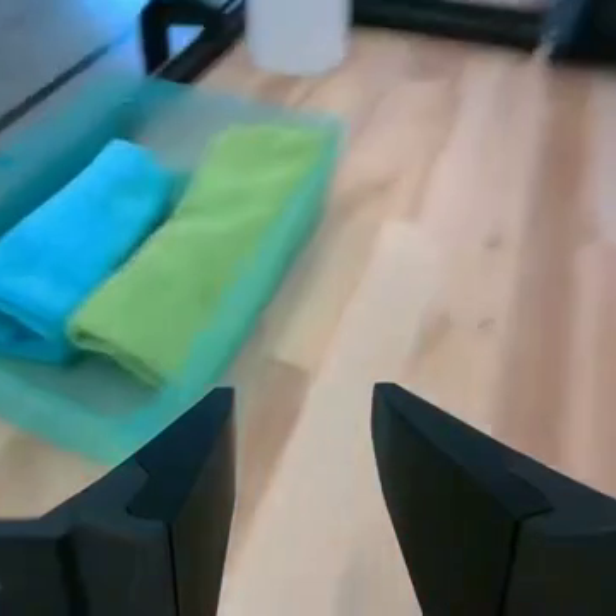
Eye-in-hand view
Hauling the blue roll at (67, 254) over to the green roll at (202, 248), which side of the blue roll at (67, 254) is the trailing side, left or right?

Left.

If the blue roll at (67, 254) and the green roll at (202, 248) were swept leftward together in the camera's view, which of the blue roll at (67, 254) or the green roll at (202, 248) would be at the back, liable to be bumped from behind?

The green roll.

